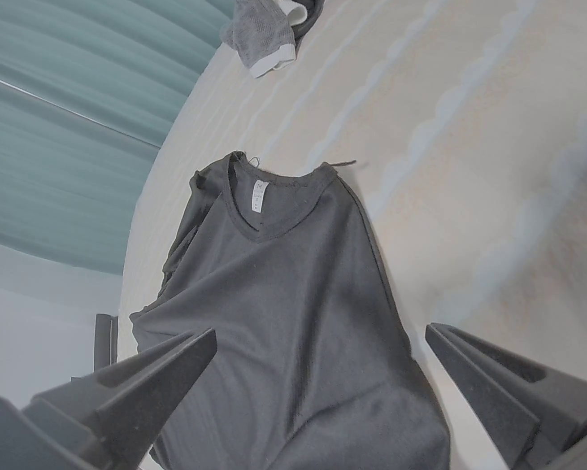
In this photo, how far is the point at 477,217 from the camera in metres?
0.09

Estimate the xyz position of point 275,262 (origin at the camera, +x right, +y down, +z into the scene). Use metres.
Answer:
(-0.015, 0.022, 0.191)

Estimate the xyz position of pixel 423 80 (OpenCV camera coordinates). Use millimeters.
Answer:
(88, -104, 122)

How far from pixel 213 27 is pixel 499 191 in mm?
1678

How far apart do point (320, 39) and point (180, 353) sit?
0.33 meters

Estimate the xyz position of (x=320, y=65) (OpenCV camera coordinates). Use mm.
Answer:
(27, -186, 216)

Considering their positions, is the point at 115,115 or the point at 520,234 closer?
the point at 520,234

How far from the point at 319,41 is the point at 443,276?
298 millimetres

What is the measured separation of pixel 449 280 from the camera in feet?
0.31

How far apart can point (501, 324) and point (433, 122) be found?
115 millimetres

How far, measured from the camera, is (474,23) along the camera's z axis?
0.09 m

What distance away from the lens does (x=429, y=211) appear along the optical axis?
0.359ft

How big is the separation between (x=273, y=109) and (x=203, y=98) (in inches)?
21.93

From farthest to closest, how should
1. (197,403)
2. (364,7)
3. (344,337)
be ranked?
(197,403) → (364,7) → (344,337)

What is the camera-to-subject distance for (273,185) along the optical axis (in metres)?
0.22

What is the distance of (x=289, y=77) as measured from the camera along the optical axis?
259 millimetres

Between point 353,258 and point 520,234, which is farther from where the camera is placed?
point 353,258

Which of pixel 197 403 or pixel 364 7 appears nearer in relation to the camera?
pixel 364 7

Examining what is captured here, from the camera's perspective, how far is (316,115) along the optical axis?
199 mm

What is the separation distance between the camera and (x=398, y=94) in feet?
0.45

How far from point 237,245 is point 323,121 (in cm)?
14.7

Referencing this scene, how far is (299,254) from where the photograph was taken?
171 millimetres

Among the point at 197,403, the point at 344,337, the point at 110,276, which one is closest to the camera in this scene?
the point at 344,337
